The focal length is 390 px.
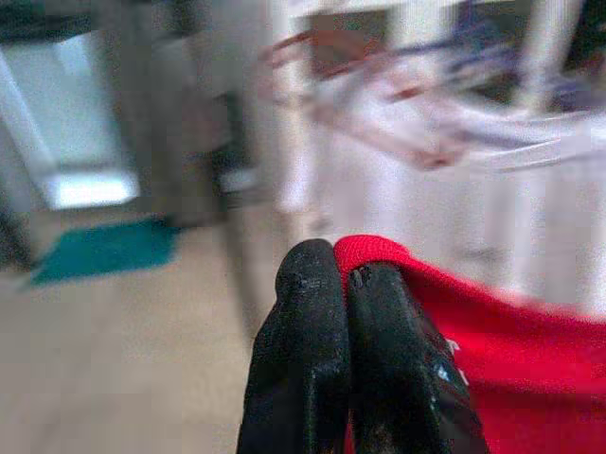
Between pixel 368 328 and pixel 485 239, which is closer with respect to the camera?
pixel 368 328

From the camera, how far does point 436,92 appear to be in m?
0.434

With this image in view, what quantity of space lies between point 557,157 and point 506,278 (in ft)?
0.528

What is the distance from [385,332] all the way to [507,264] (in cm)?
46.0

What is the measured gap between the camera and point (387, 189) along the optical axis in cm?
52.4

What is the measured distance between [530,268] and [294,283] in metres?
0.457

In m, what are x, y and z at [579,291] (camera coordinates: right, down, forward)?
(0.295, 0.070, 0.411)

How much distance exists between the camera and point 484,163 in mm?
431

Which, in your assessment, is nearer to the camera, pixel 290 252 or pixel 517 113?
pixel 290 252

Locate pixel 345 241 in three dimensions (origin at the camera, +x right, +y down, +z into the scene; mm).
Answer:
(9, 3, 88)

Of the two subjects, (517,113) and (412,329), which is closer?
(412,329)

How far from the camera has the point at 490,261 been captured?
47.7cm

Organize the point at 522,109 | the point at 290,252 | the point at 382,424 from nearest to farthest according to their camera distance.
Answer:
1. the point at 382,424
2. the point at 290,252
3. the point at 522,109

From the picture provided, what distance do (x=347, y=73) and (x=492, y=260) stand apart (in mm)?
306

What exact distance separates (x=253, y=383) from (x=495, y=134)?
43.0 cm

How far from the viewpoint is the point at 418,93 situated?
0.446m

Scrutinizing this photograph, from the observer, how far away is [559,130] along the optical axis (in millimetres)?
373

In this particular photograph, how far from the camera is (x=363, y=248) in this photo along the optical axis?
0.280 feet

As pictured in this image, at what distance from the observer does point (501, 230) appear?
45.1cm

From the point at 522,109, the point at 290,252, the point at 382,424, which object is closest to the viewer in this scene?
the point at 382,424

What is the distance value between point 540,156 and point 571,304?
0.558 feet

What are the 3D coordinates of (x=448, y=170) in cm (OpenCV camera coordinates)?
(17.1, -6.9, 46.1)

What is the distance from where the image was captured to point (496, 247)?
0.463 metres
